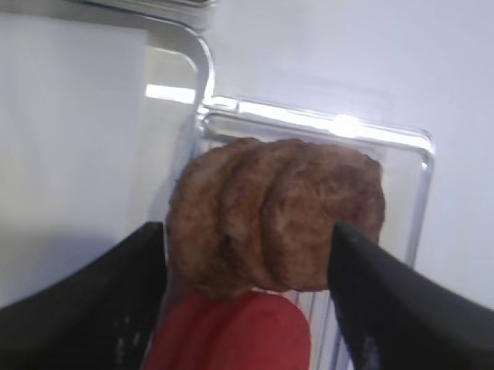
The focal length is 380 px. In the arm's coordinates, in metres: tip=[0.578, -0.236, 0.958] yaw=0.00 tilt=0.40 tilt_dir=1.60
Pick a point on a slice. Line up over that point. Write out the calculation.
Slice: at (244, 192)
Going straight down, the gripper lands at: (249, 224)
Gap right in the image ≈ -0.003 m
Gap up in the image ≈ 0.017 m
Image right, in the arm's axes = (cos(yaw), sin(yaw)) = (cos(0.00), sin(0.00)) = (1.000, 0.000)
Image up, in the arm's axes = (-sin(yaw), cos(yaw)) = (0.000, 1.000)
Move = gap right × image right + gap up × image up = -0.003 × (1.000, 0.000) + 0.017 × (0.000, 1.000) = (-0.003, 0.017) m
New position = tip + move = (0.578, -0.236) + (-0.003, 0.017) = (0.575, -0.219) m
Distance to move = √((-0.003)² + 0.017²) = 0.017 m
Lined up to begin with (within 0.02 m)? 0.017 < 0.02, so yes
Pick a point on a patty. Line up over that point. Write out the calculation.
Patty: at (332, 185)
Going straight down, the gripper lands at: (249, 224)
Gap right in the image ≈ 0.047 m
Gap up in the image ≈ 0.021 m
Image right, in the arm's axes = (cos(yaw), sin(yaw)) = (cos(0.00), sin(0.00)) = (1.000, 0.000)
Image up, in the arm's axes = (-sin(yaw), cos(yaw)) = (0.000, 1.000)
Move = gap right × image right + gap up × image up = 0.047 × (1.000, 0.000) + 0.021 × (0.000, 1.000) = (0.047, 0.021) m
New position = tip + move = (0.578, -0.236) + (0.047, 0.021) = (0.625, -0.215) m
Distance to move = √(0.047² + 0.021²) = 0.051 m
Lined up to begin with (within 0.02 m)? 0.051 ≥ 0.02, so no
